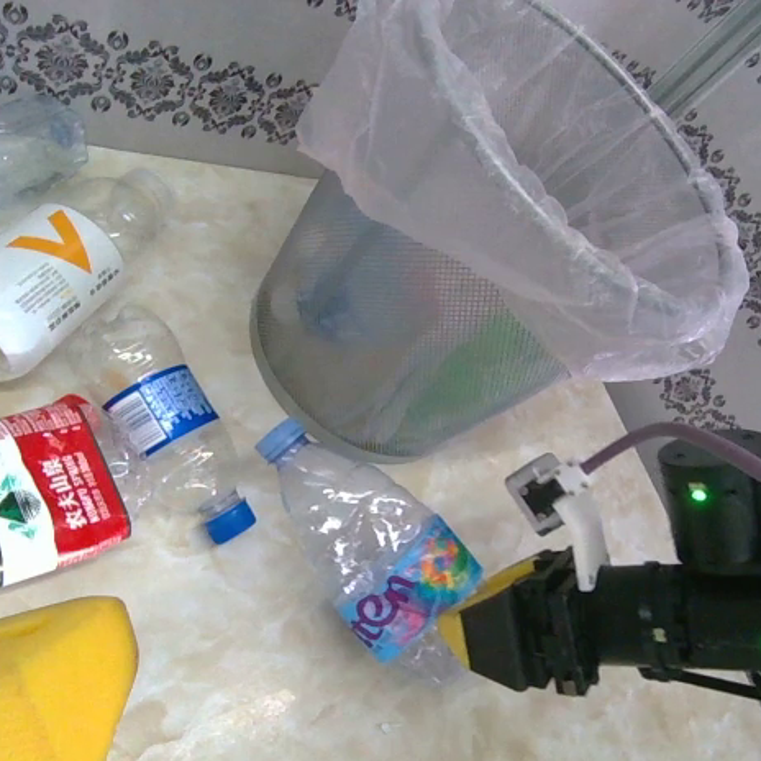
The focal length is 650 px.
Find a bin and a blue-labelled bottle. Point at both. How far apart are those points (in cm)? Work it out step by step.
Bin: at (371, 351), depth ~ 42.3 cm
Blue-labelled bottle: at (168, 412), depth ~ 38.8 cm
Offset across the image ~ 12.5 cm
Depth offset = 42.3 - 38.8 = 3.5 cm
Total distance = sqrt(offset across the image**2 + depth offset**2) = sqrt(12.5**2 + 3.5**2) = 13.0 cm
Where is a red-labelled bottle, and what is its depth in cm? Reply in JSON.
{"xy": [35, 501], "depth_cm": 32.1}
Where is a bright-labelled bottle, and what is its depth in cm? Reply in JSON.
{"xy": [387, 566], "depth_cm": 40.2}
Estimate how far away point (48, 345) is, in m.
0.375
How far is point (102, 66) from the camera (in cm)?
45.3
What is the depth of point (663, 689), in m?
0.613
